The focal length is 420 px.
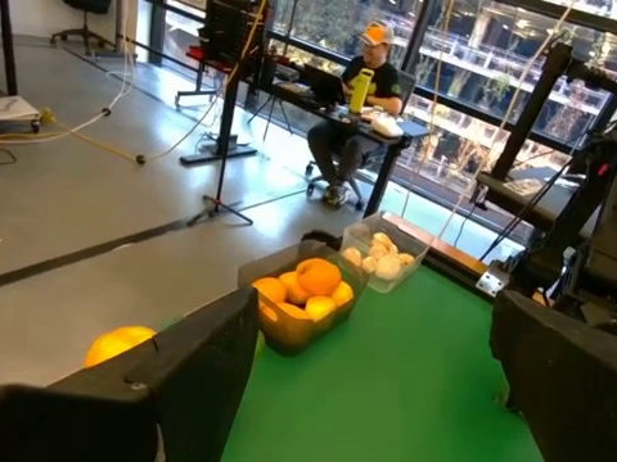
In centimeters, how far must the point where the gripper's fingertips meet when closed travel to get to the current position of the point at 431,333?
66.9

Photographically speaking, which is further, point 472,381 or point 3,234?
point 3,234

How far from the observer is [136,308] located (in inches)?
69.80

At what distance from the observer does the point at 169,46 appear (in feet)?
14.22

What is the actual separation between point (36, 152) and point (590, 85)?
2.90 meters

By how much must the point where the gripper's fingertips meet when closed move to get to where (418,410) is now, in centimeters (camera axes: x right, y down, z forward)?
(13.7, 23.3, 46.5)

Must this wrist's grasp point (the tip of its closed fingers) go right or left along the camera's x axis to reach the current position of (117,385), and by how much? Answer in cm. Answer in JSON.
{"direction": "left", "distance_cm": 4.5}

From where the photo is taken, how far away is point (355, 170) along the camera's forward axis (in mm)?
2769

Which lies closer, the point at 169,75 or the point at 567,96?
the point at 567,96

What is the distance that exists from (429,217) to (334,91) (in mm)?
1309

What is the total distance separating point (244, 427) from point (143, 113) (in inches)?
140.59

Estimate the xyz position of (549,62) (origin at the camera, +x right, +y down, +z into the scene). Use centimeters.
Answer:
(63.5, -44.6, 104.6)

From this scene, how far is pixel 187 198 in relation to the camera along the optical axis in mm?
2620

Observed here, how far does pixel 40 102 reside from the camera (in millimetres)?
3303

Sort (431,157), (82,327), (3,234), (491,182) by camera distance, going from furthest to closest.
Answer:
(431,157) > (3,234) > (82,327) > (491,182)

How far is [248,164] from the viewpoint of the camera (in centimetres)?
326.1

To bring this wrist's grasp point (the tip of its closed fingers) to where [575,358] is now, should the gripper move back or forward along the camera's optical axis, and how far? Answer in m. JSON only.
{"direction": "back", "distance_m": 0.036}

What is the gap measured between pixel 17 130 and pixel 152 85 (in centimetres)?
170.9

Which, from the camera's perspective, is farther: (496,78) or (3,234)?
(496,78)

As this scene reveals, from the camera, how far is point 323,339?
0.65m

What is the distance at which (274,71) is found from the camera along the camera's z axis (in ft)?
8.02

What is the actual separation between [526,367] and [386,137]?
213.6 cm

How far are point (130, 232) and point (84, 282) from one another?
16.75 inches

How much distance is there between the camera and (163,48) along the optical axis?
437.4cm

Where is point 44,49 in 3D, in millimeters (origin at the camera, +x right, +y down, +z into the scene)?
(-2633, -1821, 4368)

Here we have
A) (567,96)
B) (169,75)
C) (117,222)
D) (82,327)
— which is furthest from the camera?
(169,75)

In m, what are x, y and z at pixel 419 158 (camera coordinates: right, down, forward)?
(0.948, -0.616, 3.476)
